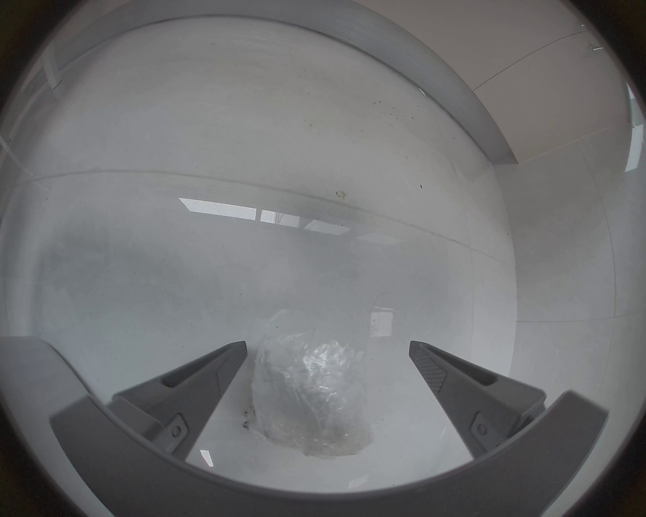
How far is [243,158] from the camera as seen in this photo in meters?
0.118

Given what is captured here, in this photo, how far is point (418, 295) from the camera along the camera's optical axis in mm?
177

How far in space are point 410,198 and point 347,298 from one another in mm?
147

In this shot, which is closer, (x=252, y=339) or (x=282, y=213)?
(x=252, y=339)

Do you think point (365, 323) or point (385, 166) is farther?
point (385, 166)

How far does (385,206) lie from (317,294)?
11.6cm

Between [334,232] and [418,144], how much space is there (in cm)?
22.7

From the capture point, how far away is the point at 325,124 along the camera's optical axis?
15.4 centimetres

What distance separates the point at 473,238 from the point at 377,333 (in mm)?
277

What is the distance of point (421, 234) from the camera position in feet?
0.629

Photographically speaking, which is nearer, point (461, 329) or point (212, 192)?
point (212, 192)

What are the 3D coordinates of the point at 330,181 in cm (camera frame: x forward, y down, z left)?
(14.9, -6.9, -0.7)

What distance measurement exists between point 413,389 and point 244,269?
0.222 metres

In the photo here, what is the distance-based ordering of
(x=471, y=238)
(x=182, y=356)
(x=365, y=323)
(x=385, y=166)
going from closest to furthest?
(x=182, y=356), (x=365, y=323), (x=385, y=166), (x=471, y=238)

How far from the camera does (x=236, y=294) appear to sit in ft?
0.355

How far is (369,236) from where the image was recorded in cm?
15.9

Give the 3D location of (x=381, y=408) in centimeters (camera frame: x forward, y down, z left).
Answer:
(14.2, 15.6, -6.0)

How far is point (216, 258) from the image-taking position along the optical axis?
0.105m

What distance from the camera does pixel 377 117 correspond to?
19.4 centimetres

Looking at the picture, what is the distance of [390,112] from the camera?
21.0 centimetres

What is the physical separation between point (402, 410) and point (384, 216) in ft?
0.737

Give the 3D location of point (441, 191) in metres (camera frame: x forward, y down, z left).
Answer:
(0.230, -0.105, -0.186)

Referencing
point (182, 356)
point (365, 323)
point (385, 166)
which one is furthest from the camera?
point (385, 166)
